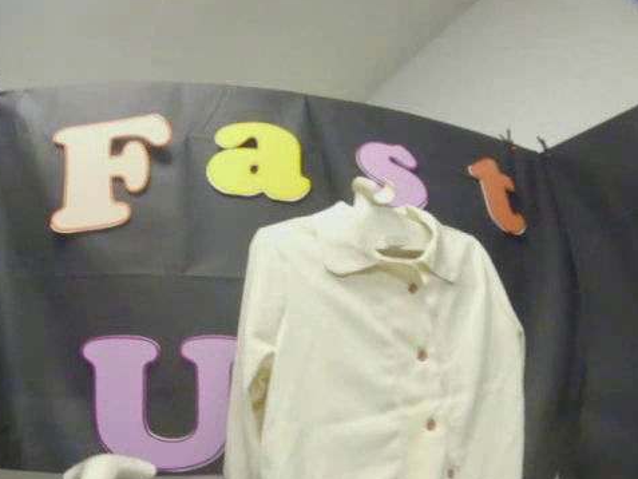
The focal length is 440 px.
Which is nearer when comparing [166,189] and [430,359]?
[430,359]

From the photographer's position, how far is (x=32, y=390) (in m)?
0.627

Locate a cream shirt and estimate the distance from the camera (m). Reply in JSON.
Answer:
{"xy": [380, 392], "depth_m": 0.499}

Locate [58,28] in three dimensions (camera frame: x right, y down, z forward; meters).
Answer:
(-1.090, -1.305, 1.679)

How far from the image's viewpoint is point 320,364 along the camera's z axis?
1.604 ft

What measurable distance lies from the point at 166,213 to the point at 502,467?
2.607ft

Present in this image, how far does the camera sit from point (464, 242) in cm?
71.6

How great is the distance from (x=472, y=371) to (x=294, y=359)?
26.6 cm

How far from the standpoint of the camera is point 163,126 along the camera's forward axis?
93.5 centimetres

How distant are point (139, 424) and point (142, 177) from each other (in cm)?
58.0

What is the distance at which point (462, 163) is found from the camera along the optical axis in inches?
50.44

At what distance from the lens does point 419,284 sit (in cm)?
59.6

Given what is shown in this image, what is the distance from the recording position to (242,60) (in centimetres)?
228.6

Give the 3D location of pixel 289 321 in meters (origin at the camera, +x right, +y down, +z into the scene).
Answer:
(-0.033, 0.109, 0.504)

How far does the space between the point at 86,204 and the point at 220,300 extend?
35.5cm

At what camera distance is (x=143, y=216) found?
32.90 inches

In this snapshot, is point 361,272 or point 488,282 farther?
point 488,282

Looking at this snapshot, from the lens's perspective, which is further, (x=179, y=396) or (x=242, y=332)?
(x=179, y=396)
